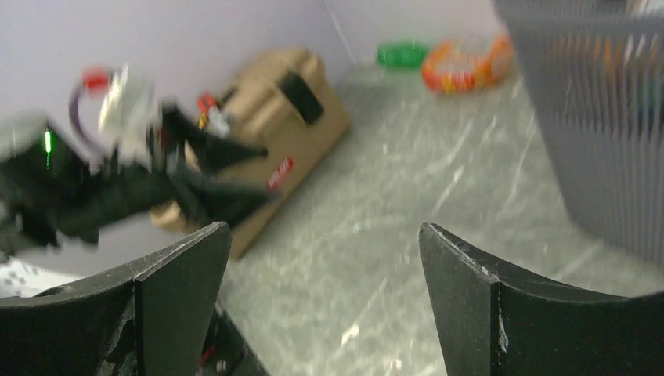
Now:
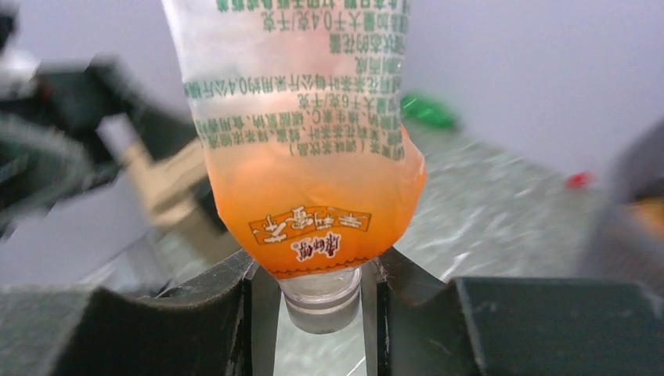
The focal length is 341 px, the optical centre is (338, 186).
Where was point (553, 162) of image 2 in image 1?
hidden
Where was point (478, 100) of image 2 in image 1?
[444, 20]
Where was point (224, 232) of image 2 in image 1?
hidden
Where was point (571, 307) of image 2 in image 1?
on the gripper
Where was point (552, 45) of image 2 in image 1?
out of view
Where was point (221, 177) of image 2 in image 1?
moved
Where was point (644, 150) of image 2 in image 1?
out of view
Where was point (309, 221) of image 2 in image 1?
moved
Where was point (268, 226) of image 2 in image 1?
moved
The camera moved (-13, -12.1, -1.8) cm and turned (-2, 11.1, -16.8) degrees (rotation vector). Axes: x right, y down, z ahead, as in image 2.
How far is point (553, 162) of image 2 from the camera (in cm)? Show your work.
Same point in image 1: hidden, so can't triangulate
Estimated depth ≈ 68.1 cm
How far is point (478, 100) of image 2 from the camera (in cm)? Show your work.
Same point in image 1: (444, 20)
Lens distortion: small
Corrected for the turn = (444, 20) rotated by (2, -11.1, 16.8) degrees = (420, 42)
Shift in x = 420 - 478 = -58 px
Pixels from centre = 420 - 338 = 82 px
Depth = (focal length * move right - pixels from centre * move ahead) / shift = (341 * (-13) - 82 * (-1.8)) / (-58) = (-4433 - (-147.6)) / (-58) = -4285.4 / (-58) = 73.9 cm
